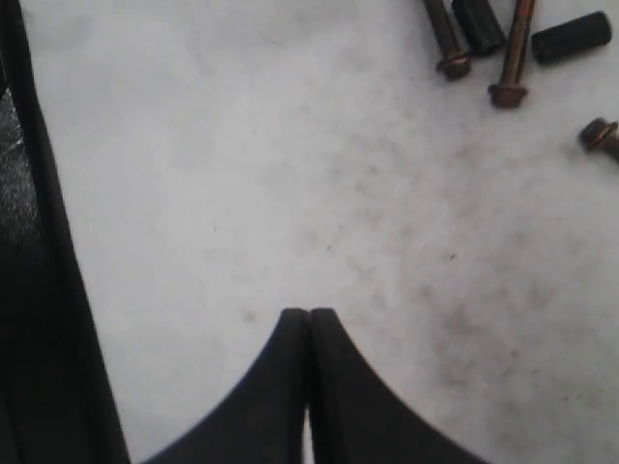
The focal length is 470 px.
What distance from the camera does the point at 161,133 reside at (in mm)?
324

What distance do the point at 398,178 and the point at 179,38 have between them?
17.4cm

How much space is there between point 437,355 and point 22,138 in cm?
32.6

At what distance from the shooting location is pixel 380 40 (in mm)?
282

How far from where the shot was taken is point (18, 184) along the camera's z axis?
35.2cm

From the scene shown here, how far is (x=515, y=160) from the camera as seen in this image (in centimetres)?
26.4

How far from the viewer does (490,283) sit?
0.270 metres

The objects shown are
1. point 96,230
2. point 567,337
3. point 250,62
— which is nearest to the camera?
point 567,337

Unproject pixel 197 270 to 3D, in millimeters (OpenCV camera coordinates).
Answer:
(-77, 40, 322)

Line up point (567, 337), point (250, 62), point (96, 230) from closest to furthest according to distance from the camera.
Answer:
point (567, 337), point (250, 62), point (96, 230)

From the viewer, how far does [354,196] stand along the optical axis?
289mm

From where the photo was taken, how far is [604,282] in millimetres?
254

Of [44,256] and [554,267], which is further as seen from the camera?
[44,256]

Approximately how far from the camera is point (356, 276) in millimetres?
291

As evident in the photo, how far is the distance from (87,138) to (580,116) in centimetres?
31.6

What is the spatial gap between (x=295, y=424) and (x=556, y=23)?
10.42 inches

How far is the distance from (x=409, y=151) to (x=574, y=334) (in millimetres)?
135

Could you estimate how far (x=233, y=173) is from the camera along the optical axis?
1.019 feet

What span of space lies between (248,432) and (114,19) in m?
0.336

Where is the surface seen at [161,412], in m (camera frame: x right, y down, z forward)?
(-0.106, 0.142, 0.335)

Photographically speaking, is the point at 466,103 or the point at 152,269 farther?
the point at 152,269

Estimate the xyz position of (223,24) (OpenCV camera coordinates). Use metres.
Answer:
(-0.057, -0.121, 0.308)

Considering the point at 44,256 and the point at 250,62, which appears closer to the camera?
the point at 250,62
